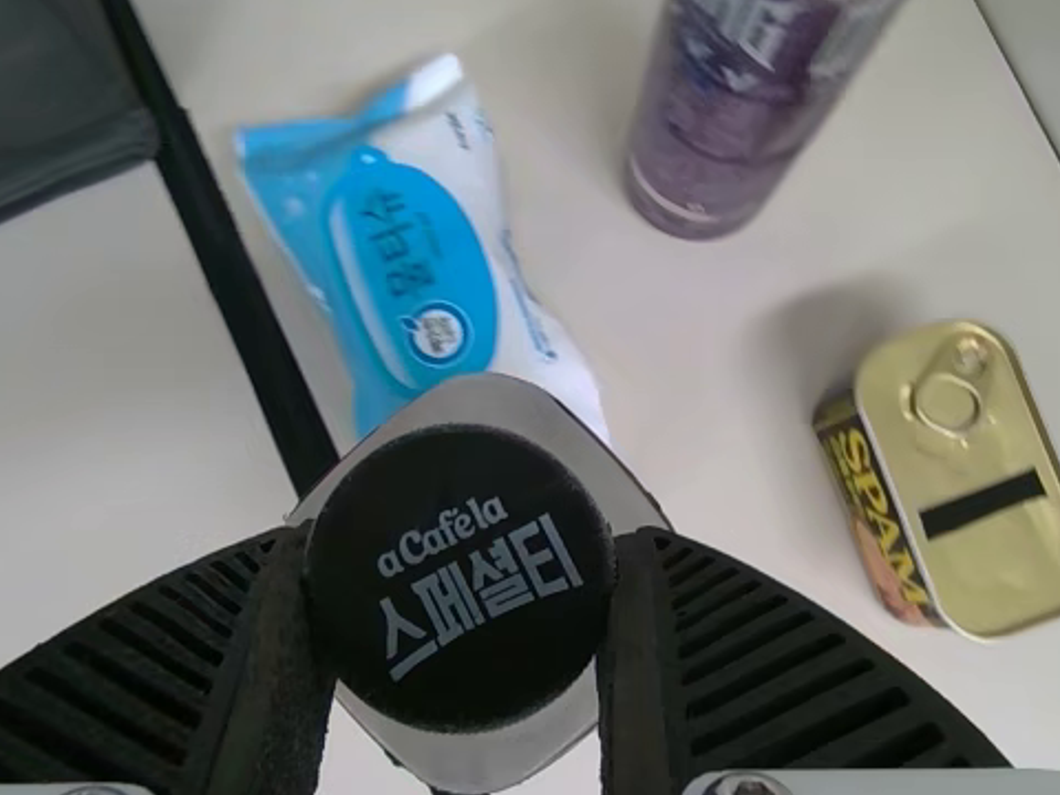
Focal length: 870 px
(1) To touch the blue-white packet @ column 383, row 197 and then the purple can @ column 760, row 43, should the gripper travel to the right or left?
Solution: right
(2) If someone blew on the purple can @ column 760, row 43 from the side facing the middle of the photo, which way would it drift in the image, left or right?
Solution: right
